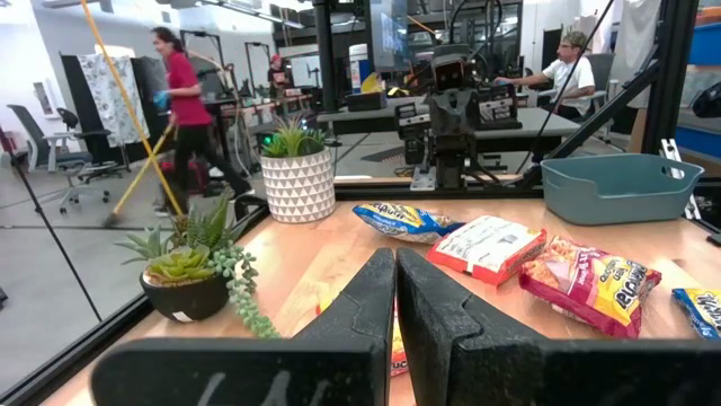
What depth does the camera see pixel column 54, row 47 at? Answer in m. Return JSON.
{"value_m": 5.02}
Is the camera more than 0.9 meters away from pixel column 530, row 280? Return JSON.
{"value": false}
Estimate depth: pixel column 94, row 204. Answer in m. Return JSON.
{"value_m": 4.12}
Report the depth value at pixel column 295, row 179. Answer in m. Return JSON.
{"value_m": 0.65}
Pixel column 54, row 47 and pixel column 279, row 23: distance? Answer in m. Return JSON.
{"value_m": 3.15}
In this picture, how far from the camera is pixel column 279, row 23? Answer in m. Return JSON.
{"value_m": 5.04}
